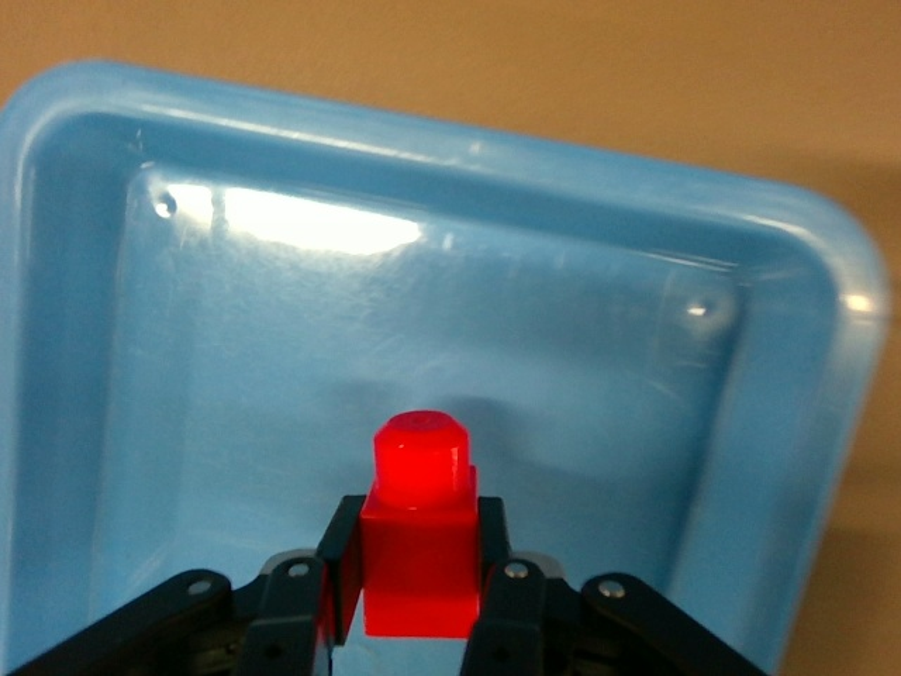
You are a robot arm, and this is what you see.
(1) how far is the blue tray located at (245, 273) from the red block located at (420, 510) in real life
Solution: 10.5 cm
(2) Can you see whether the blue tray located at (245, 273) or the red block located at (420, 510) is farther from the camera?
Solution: the blue tray
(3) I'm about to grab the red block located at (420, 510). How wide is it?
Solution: 3.0 cm
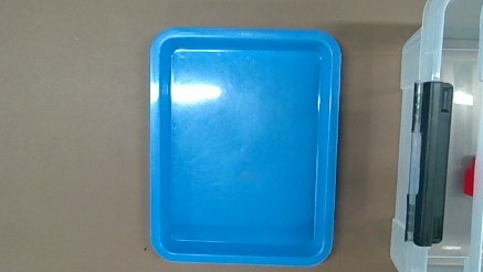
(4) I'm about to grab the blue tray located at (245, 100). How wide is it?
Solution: 26.4 cm
